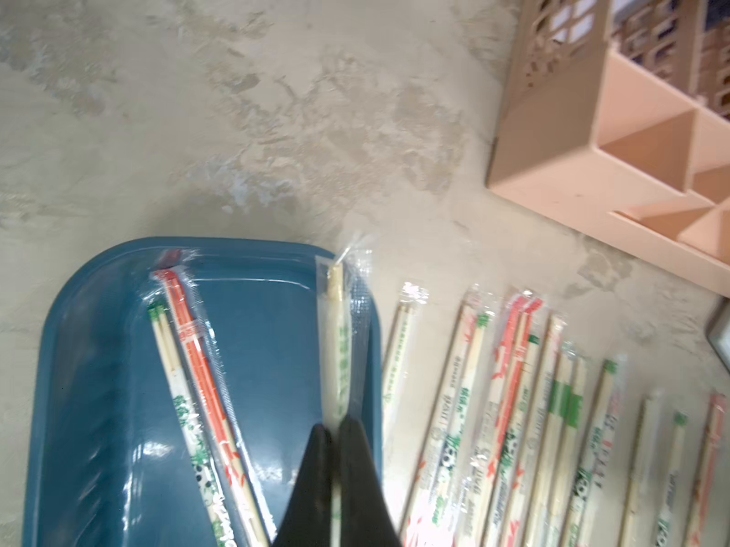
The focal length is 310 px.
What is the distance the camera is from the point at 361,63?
251mm

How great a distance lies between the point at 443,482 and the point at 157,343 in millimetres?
236

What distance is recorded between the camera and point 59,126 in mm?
182

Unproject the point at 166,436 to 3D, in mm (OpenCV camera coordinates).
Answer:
(-131, 101, 194)

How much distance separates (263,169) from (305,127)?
0.046 metres

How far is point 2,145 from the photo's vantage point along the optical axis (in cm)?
17.2

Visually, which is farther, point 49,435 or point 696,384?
point 696,384

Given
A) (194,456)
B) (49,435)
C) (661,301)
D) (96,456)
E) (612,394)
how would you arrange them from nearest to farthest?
1. (49,435)
2. (96,456)
3. (194,456)
4. (612,394)
5. (661,301)

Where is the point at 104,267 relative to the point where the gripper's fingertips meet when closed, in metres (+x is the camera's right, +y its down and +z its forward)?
(-0.118, -0.051, 0.041)

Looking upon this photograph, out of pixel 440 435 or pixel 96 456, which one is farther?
pixel 440 435

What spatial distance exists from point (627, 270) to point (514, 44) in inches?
9.30

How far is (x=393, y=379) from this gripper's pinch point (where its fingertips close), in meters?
0.155

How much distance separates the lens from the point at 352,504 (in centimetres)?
6.4

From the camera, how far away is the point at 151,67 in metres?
0.200

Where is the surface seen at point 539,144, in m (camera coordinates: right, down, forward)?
(0.128, -0.090, 0.236)

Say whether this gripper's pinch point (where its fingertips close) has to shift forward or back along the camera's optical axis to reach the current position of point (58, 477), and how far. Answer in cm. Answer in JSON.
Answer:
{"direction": "forward", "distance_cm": 3.9}

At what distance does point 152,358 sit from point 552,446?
0.332 metres

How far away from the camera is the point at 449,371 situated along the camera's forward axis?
0.846 ft

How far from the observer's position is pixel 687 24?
10.02 inches

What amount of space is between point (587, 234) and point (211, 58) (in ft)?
1.144

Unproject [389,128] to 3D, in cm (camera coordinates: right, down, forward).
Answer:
(1.9, -11.3, 25.6)

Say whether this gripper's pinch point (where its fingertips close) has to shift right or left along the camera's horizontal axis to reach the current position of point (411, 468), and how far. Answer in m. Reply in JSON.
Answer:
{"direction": "right", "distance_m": 0.043}

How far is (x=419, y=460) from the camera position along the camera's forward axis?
9.84 inches

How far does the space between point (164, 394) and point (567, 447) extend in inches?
13.22

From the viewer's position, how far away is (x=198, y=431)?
0.656 ft

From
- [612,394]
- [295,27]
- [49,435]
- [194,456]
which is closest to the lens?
[49,435]

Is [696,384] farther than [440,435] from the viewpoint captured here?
Yes
